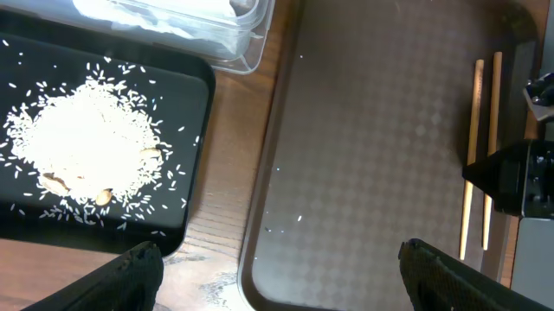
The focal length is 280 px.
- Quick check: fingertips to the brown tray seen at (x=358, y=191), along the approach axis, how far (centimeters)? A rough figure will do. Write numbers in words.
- Twenty centimetres.
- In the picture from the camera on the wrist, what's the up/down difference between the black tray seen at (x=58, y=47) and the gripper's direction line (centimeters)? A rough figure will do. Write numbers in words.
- Up by five centimetres.
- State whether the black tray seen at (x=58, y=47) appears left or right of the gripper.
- Left.
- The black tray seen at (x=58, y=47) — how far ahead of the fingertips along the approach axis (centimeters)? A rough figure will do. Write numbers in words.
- Twenty-two centimetres.
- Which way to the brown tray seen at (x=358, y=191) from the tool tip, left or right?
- Right.
